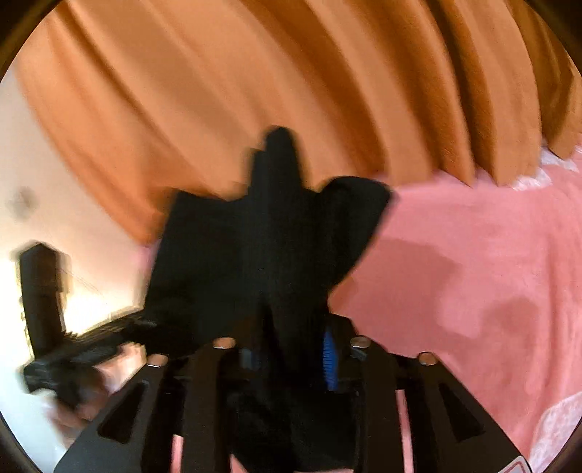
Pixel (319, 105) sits 304mm from the camera.
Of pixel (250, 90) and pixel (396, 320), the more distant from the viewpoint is pixel (250, 90).
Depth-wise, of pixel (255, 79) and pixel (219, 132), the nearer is pixel (255, 79).
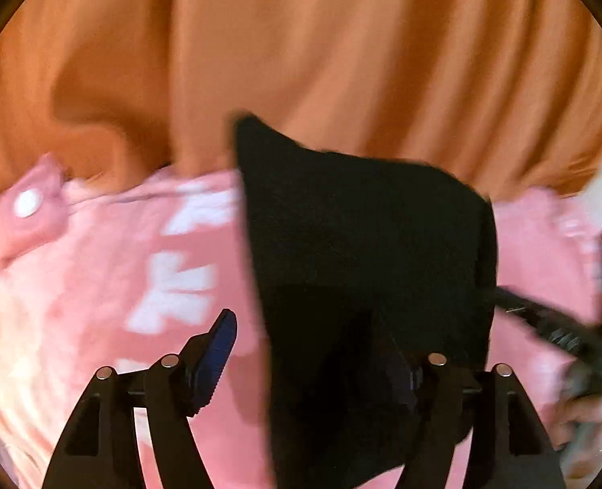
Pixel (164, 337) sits 220mm from the camera.
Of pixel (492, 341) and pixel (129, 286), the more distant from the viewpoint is pixel (492, 341).
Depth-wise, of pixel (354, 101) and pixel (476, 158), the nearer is pixel (354, 101).
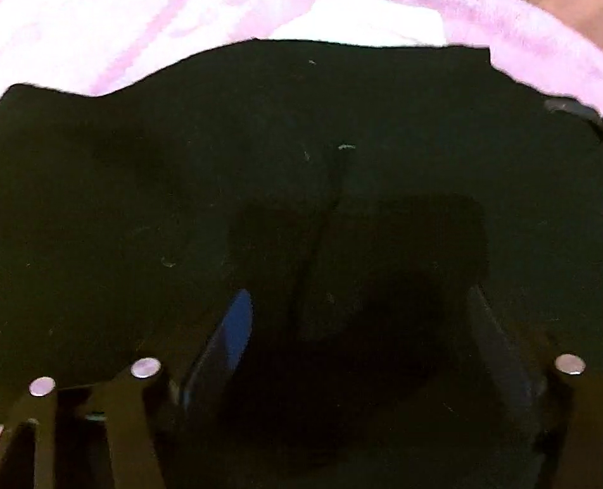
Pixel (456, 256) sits 146mm from the camera.
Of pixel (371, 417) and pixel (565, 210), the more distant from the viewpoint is pixel (565, 210).
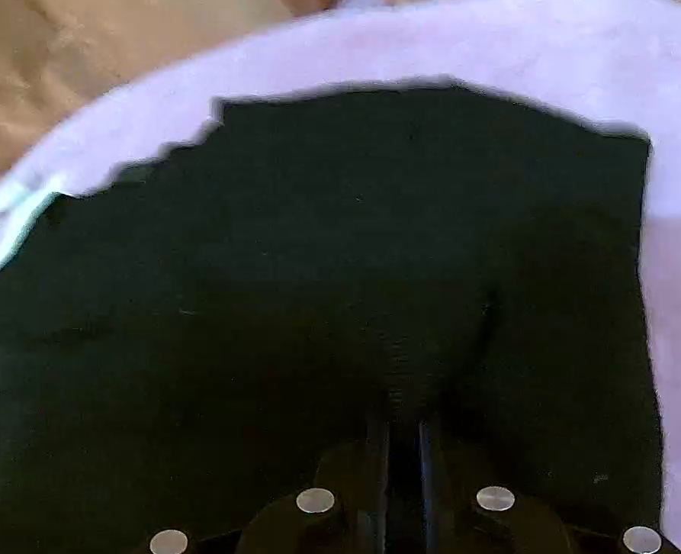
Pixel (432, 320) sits 125mm from the camera.
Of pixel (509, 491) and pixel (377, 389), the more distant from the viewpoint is pixel (377, 389).
